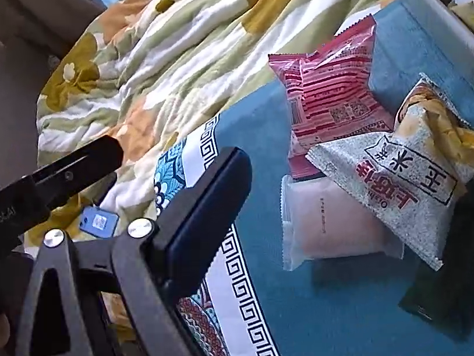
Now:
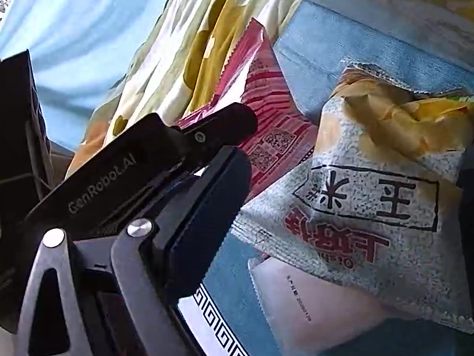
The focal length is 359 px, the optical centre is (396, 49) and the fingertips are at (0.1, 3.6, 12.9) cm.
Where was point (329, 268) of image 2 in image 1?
[369, 203]
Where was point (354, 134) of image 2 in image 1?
[425, 135]
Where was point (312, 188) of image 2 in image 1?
[380, 152]
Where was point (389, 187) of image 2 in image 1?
[433, 172]
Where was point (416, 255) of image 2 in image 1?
[429, 214]
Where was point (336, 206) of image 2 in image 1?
[399, 170]
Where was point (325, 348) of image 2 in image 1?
[320, 256]
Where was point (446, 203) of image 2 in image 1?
[456, 194]
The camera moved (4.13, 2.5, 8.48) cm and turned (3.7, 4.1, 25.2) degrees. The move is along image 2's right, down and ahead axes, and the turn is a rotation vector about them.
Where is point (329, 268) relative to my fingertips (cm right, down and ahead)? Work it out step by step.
Same point in image 1: (369, 203)
Lens distortion: too large to triangulate
Estimated depth ~ 11.9 cm
Right of the camera ~ -2.6 cm
Down from the camera ~ 8.5 cm
From the fingertips = (right, down, depth) - fingertips = (-2.6, 8.5, 11.9) - (0.1, 3.6, 12.9) = (-2.7, 4.9, -1.0) cm
Between the fingers? no
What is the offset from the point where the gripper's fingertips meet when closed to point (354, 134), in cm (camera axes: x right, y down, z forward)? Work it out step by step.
Same point in image 1: (425, 135)
Lens distortion: small
Corrected for the turn = (425, 135) rotated by (-3.7, -4.1, -25.2) degrees = (440, 143)
Disparity in x = 440 - 354 = 86 px
Pixels from centre = 440 - 396 = 44 px
Depth = (focal length * move right - pixels from centre * move ahead) / disparity = (359 * 4.13 - 44 * 8.48) / 86 = (1482.67 - 373.12) / 86 = 1109.55 / 86 = 12.9 cm
Right of the camera = (x - centre x) * depth / focal length = (354 - 396) * 12.9 / 359 = -1.5 cm
Down from the camera = (y - centre y) * depth / focal length = (134 - 49) * 12.9 / 359 = 3.1 cm
From the fingertips = (right, down, depth) - fingertips = (-1.5, 3.1, 12.9) - (0.1, 3.6, 12.9) = (-1.6, -0.5, 0.0) cm
Between the fingers? yes
